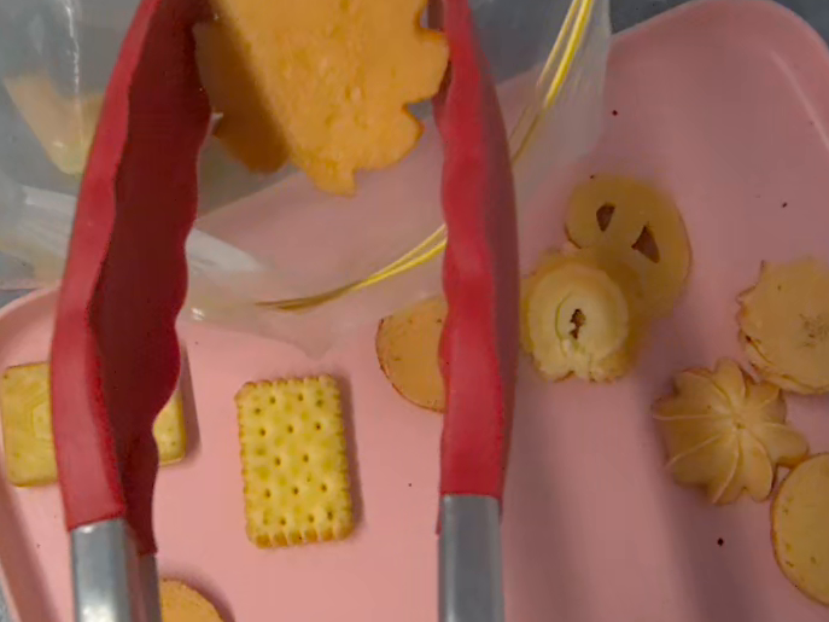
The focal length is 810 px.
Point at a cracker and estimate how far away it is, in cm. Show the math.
Location: (290, 416)
Opposite edges: (241, 466), (348, 456)
Size in pixels = √((348 − 241)² + (466 − 456)²) = 107 px
Physical size ≈ 3.3 cm
Depth = focal length × physical size ÷ size in pixels = 810 × 3.3 ÷ 107 = 25.0 cm
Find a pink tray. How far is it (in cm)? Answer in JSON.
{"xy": [635, 567], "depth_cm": 25.1}
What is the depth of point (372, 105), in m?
0.13
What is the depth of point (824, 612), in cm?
24.8
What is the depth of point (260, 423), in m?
0.25
